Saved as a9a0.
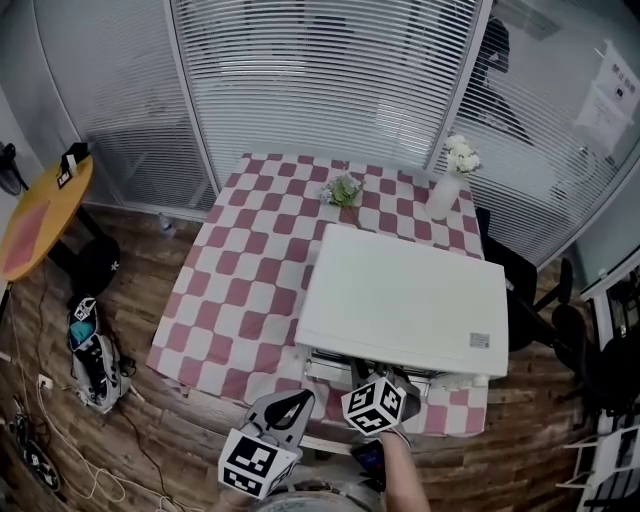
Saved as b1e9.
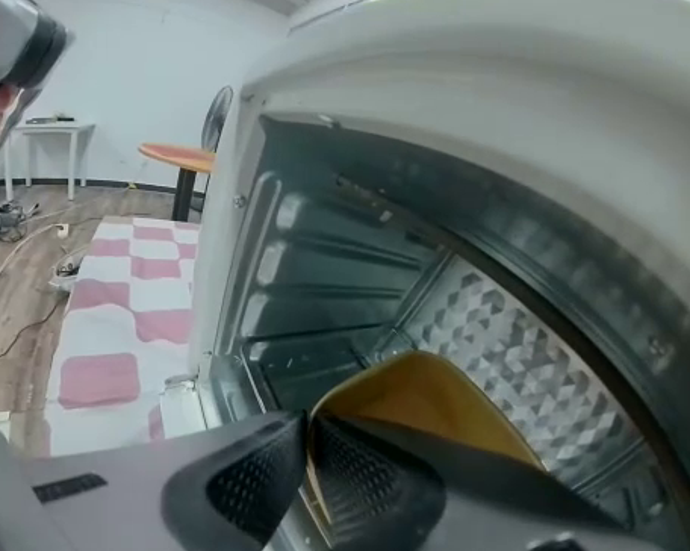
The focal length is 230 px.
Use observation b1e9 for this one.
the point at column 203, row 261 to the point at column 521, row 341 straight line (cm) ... 28
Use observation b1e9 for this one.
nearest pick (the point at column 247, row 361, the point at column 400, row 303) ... point at column 247, row 361
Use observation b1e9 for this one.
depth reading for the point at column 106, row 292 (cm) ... 21
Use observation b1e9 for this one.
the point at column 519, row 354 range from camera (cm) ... 20
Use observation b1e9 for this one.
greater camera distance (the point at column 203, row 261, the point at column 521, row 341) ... point at column 521, row 341
